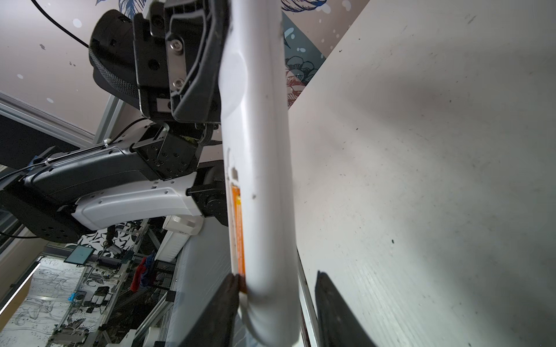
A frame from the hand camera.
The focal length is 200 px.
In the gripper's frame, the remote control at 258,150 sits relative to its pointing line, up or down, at 6cm up.
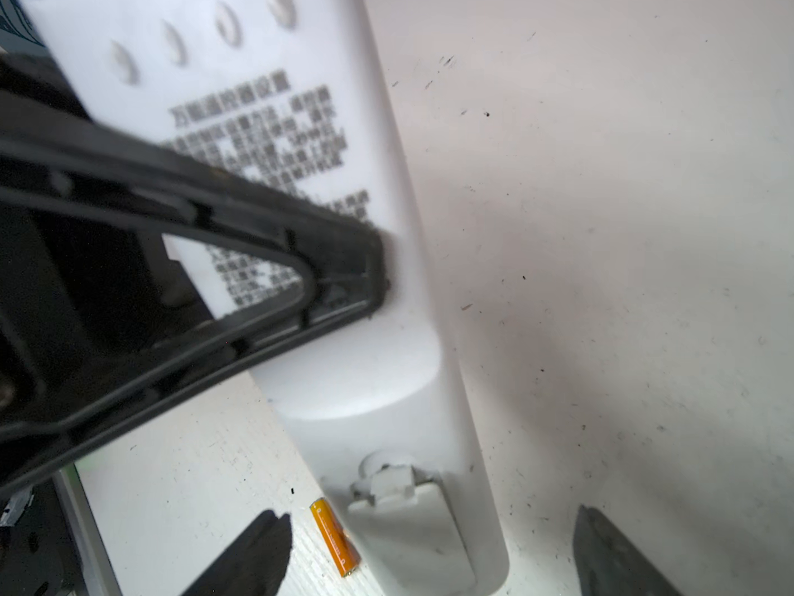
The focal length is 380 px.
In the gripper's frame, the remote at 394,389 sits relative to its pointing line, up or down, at 3cm up.
